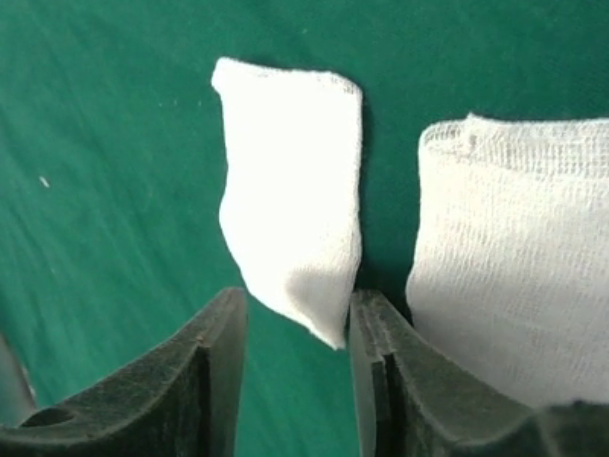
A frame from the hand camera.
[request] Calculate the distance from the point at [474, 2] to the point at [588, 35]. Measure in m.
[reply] Just about 0.021 meters.
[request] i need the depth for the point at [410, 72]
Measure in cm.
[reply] It's roughly 11.5 centimeters from the lens.
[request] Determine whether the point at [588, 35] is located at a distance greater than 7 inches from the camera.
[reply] No
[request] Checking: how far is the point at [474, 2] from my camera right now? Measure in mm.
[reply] Somewhere near 100 millimeters.
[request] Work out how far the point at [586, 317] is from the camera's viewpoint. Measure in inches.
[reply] Somewhere near 4.0 inches.
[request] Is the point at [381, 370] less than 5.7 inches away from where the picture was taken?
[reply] Yes
